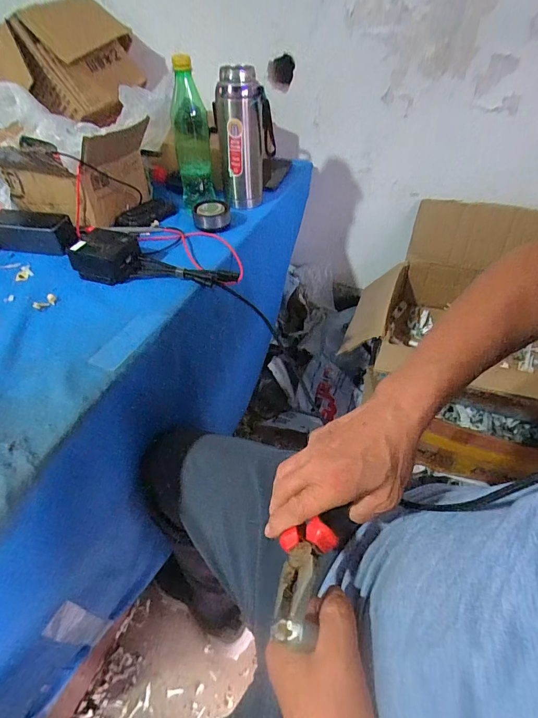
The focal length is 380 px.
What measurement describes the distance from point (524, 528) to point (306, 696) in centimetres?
16.8

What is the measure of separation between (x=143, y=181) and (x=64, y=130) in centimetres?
18.0

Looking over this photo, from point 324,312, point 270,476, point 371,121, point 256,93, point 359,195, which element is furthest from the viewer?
point 324,312

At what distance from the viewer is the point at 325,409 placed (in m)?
1.079

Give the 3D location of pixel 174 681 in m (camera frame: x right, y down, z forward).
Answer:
(-0.186, 0.634, 0.739)

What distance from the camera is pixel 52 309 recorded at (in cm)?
52.2

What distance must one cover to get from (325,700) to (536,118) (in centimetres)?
96.4

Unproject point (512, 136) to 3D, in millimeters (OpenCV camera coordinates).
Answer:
(489, -446, 756)

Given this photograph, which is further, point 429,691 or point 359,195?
point 359,195

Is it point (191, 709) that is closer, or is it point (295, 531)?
point (295, 531)

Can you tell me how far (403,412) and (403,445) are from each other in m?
0.027

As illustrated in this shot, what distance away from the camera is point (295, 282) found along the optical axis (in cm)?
97.4

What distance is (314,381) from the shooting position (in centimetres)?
109.4

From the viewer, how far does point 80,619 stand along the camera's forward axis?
0.534 m

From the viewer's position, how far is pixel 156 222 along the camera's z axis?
2.266 ft

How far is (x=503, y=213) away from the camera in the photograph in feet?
2.716

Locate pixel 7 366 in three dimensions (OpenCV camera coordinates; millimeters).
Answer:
(-310, 9, 445)

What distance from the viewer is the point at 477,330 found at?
12.85 inches

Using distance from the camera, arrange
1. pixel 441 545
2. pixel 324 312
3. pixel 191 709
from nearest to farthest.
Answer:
pixel 441 545 → pixel 191 709 → pixel 324 312

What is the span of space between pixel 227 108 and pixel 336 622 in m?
0.722

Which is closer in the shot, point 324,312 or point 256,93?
point 256,93

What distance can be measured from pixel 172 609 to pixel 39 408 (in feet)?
2.066

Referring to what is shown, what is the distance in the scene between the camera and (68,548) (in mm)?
459
